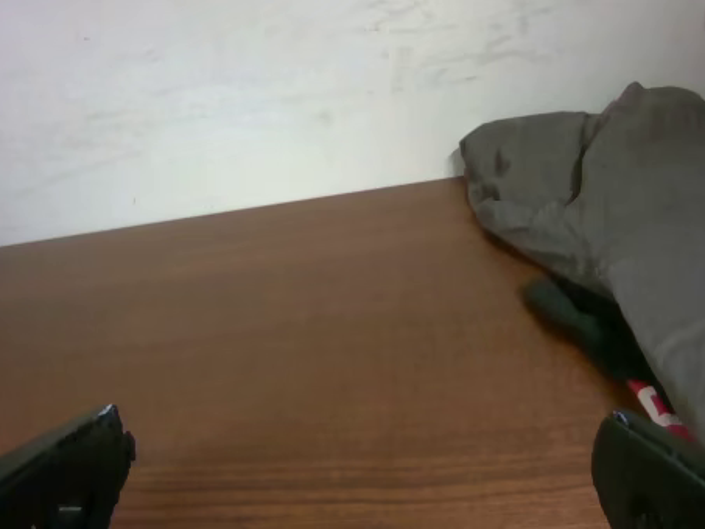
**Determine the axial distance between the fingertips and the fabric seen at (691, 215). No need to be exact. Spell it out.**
twenty-seven centimetres

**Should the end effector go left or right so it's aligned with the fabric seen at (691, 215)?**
right

